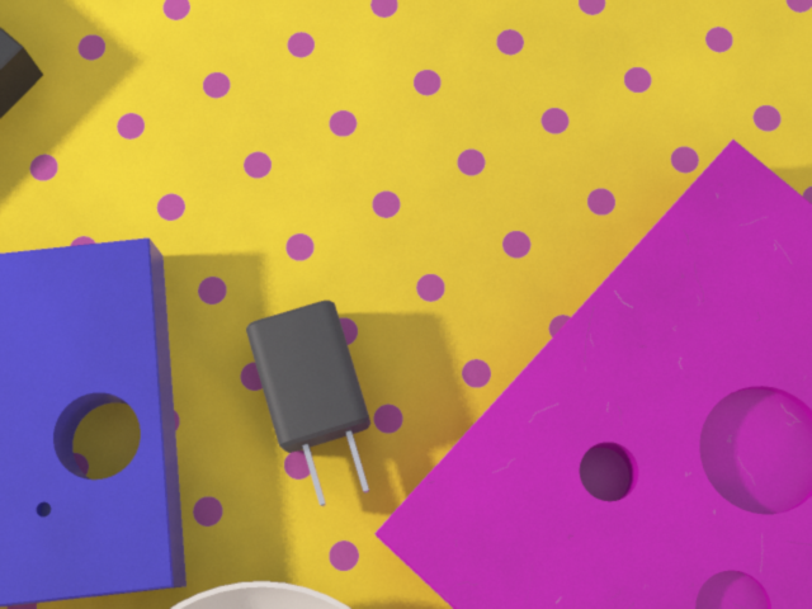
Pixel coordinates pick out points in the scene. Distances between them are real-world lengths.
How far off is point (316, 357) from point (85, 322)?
2.6 inches
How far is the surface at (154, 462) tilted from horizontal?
0°
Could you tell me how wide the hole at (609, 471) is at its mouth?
0.6 inches
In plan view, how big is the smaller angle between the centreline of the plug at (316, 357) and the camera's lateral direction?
73°
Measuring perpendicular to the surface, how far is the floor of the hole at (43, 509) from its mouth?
0.2 inches
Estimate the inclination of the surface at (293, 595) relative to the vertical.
31°
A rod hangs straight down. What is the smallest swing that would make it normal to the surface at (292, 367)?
0°
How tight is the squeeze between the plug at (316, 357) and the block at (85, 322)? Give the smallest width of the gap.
1.0 inches
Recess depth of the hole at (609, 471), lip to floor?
0.6 inches
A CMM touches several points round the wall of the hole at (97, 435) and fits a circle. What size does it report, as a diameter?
1.0 inches
